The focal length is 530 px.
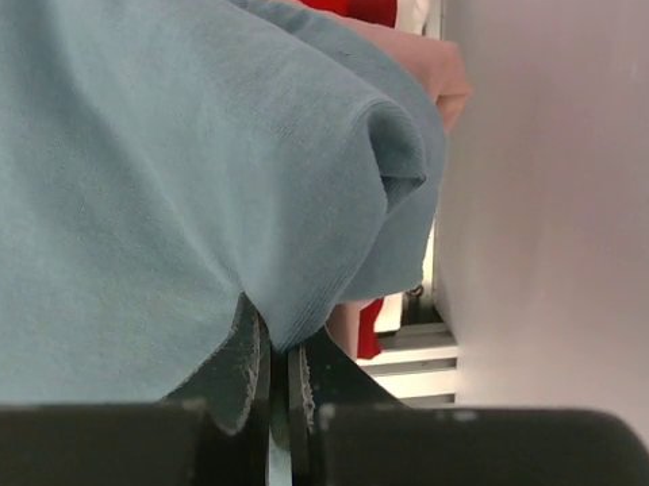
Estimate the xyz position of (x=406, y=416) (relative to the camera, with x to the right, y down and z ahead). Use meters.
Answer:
(0.005, 0.011, 0.034)

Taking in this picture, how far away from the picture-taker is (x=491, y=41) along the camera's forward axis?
0.825 ft

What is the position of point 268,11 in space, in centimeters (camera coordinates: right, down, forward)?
(-1.6, -6.7, 15.0)

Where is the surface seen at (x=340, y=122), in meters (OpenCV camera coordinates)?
(0.003, -0.025, 0.112)

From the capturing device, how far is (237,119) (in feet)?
0.40

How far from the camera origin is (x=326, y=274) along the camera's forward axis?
11.0 centimetres

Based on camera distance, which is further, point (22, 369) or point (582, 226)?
point (582, 226)

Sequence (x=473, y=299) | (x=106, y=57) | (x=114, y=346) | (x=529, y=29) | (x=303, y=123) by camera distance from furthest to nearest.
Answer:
(x=473, y=299), (x=529, y=29), (x=114, y=346), (x=106, y=57), (x=303, y=123)

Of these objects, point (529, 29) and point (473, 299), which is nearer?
point (529, 29)

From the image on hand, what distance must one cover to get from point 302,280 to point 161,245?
5.9cm

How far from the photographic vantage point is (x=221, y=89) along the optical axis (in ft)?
0.40

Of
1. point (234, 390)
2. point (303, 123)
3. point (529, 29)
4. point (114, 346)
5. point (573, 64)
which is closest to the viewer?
point (234, 390)

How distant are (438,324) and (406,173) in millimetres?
270

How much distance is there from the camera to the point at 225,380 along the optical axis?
0.288 feet

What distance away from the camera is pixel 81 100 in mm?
149

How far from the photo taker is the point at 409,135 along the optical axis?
11.9 cm

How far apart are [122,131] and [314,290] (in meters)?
0.08

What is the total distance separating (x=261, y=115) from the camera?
0.384 ft

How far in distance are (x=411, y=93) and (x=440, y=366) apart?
260 millimetres

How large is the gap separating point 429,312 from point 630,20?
0.827ft

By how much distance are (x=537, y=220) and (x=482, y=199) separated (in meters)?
0.06

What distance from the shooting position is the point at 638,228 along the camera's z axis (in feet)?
0.55

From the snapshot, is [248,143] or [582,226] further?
[582,226]
